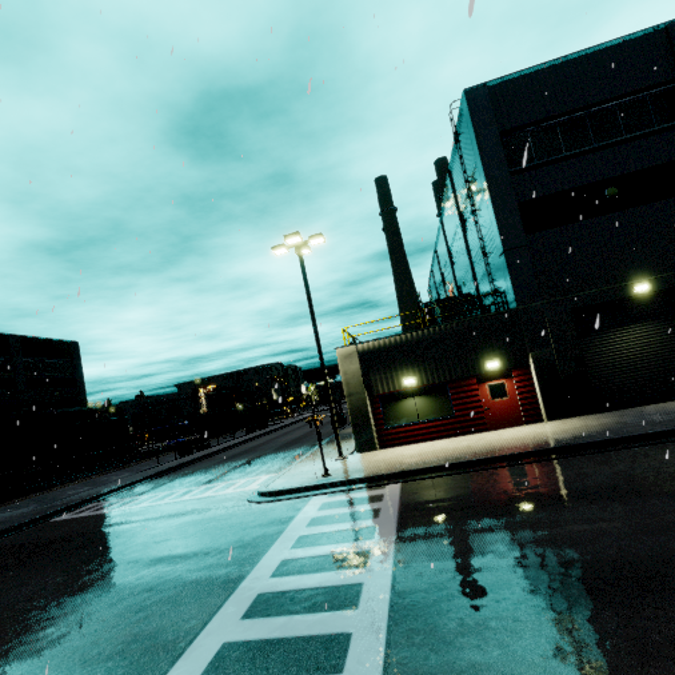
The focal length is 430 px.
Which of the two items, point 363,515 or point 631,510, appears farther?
point 363,515

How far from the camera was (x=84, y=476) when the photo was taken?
3465 cm

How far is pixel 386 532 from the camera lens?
905 centimetres

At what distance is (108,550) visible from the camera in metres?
11.6

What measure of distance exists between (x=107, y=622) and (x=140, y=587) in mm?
1361

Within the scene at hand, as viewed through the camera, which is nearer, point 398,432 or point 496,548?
point 496,548

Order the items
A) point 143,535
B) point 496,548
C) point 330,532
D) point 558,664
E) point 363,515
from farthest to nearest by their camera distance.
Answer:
point 143,535 > point 363,515 > point 330,532 > point 496,548 > point 558,664

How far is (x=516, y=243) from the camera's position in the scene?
62.2 ft

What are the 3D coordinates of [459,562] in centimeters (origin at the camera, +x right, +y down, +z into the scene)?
(201, 377, 705)

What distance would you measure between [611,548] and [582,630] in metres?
2.31

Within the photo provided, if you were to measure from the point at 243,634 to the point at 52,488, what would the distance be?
3304 centimetres

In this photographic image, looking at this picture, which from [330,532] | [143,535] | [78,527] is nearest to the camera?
[330,532]

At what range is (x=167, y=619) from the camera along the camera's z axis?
265 inches

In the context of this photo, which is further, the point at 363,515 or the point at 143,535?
the point at 143,535

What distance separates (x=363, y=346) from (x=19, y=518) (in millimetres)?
18375

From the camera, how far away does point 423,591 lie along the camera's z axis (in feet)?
20.6

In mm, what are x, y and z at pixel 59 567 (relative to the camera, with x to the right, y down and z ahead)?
(-7548, 6263, 10800)

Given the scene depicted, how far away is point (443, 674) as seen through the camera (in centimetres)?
444

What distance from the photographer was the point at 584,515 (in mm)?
8120

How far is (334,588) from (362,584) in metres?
0.47

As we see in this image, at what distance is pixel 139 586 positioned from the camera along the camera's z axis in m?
8.45

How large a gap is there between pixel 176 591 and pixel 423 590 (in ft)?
15.7

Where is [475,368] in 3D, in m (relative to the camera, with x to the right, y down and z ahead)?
(5.94, 1.45, 18.93)
